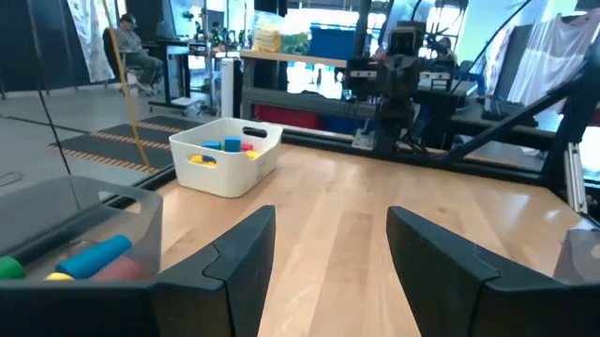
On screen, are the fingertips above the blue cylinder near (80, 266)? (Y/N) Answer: Y
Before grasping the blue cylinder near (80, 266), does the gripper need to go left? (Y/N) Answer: Y
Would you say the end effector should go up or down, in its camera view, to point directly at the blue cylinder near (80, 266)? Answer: down
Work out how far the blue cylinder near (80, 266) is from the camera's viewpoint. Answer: about 11.1 inches
